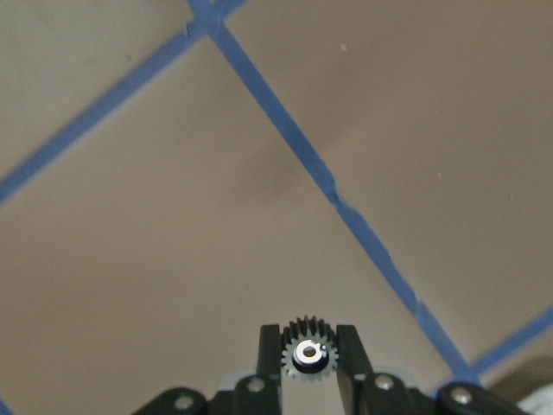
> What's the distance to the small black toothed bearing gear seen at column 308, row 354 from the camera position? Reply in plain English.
From the viewpoint of this photo, the small black toothed bearing gear seen at column 308, row 354 is 14.3 cm away.
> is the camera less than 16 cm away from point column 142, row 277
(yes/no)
no
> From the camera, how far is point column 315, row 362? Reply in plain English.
The depth of point column 315, row 362 is 14.3 cm.
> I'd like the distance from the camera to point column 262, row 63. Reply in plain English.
The camera's distance to point column 262, row 63 comes out to 21.2 cm.
